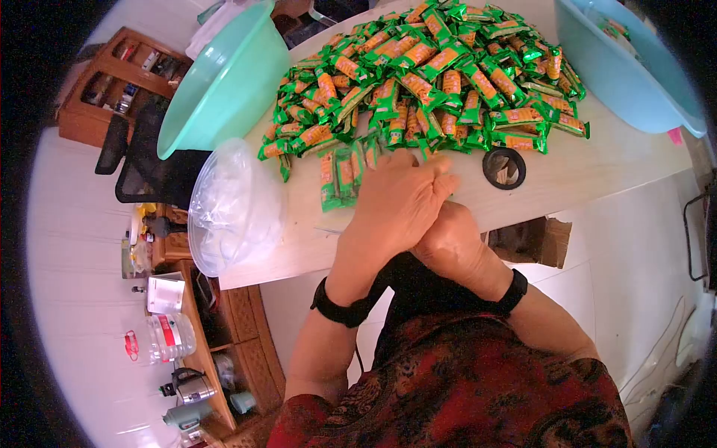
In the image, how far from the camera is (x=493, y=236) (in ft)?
2.42

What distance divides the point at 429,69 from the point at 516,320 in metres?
0.33

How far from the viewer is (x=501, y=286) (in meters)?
0.23

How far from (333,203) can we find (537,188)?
27.4cm

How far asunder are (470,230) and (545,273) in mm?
737

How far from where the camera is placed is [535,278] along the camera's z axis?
2.372ft

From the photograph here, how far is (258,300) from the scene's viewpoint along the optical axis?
49.76 inches

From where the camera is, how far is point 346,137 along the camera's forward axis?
0.32 metres

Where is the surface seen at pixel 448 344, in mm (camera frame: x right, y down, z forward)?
(106, 156, 294)

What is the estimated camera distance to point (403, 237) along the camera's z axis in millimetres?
194

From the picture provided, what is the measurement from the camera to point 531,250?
1.979 feet

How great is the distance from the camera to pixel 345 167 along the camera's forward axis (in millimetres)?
314

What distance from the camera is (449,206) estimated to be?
240 millimetres

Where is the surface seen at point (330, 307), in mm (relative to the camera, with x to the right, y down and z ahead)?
(-44, 69, 214)

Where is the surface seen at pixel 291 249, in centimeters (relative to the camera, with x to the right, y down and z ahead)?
(-14.2, 2.1, 36.7)
